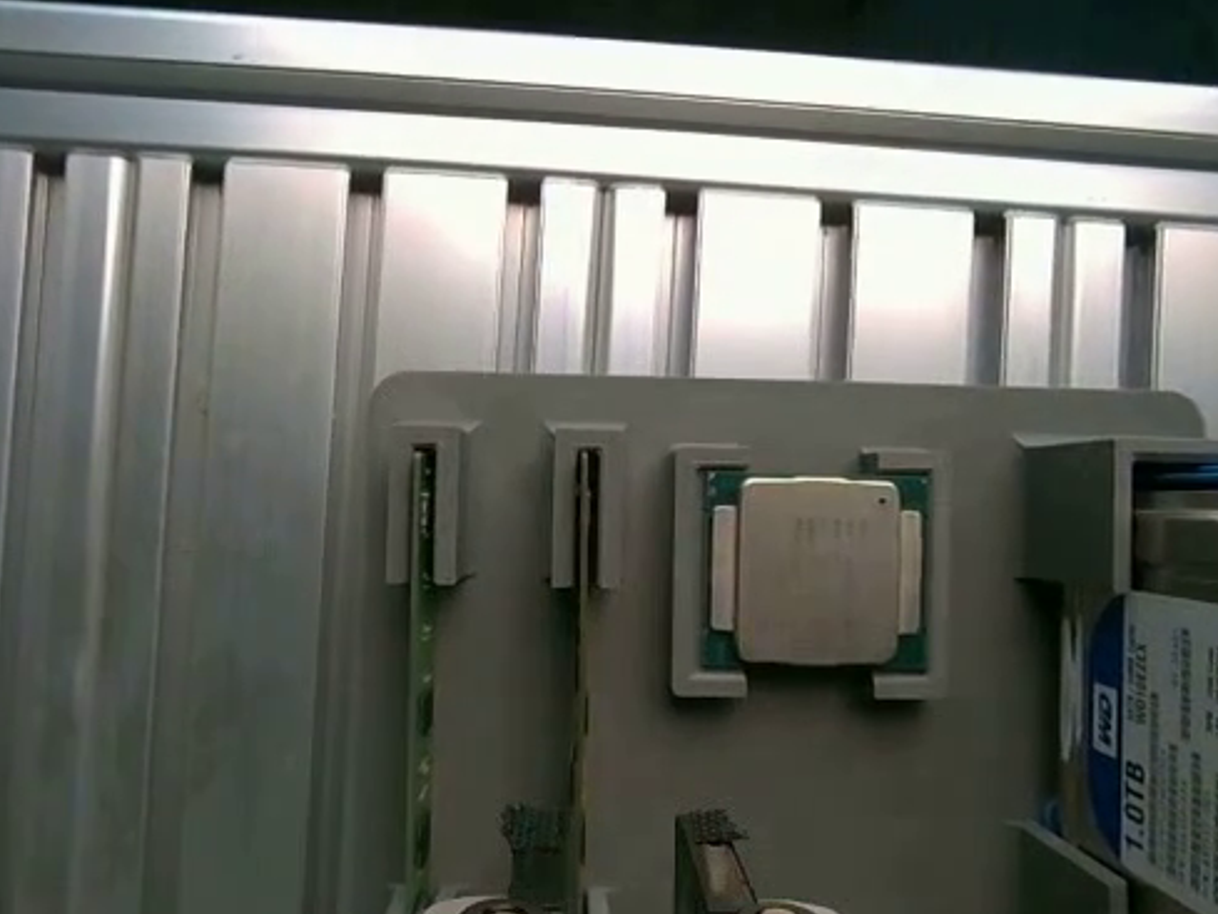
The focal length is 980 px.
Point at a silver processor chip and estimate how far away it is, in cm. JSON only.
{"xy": [820, 539], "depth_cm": 22.5}
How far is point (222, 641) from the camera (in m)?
0.240
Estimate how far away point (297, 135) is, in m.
0.245
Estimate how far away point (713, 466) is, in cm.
22.9
